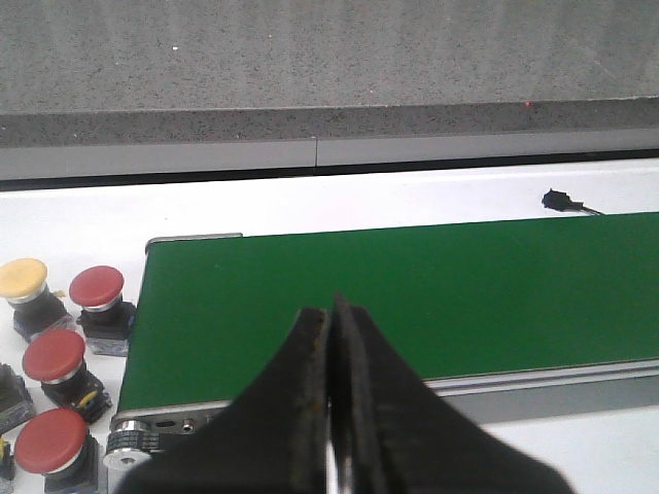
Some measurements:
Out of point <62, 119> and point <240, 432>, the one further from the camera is point <62, 119>.
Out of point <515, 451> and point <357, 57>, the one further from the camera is point <357, 57>.
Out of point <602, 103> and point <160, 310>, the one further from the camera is point <602, 103>.
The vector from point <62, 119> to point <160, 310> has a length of 26.9 centimetres.
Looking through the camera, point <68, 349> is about 33.9 centimetres away.
